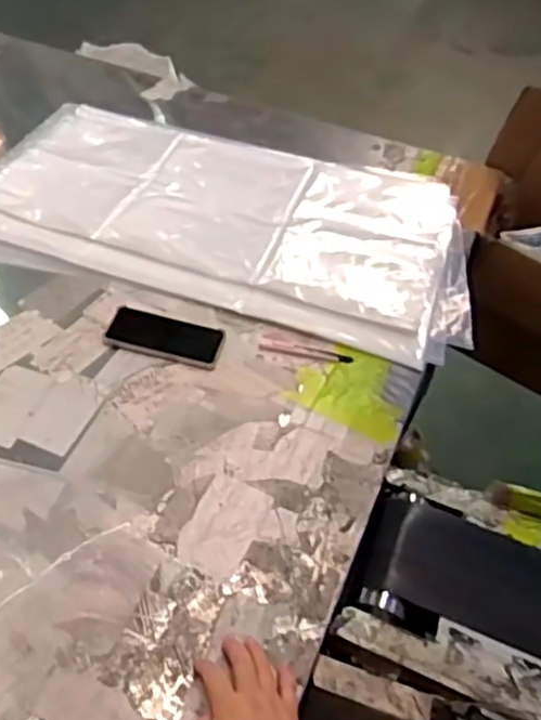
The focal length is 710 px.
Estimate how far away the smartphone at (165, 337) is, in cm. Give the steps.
Edge pixels: (109, 324), (219, 352)
True size across the line of sight: about 16.3 cm
Size in pixels = sqrt((219 - 109)^2 + (352 - 324)^2) = 114 px
Depth = focal length * true size / size in pixels = 710 * 16.3 / 114 = 101.5 cm
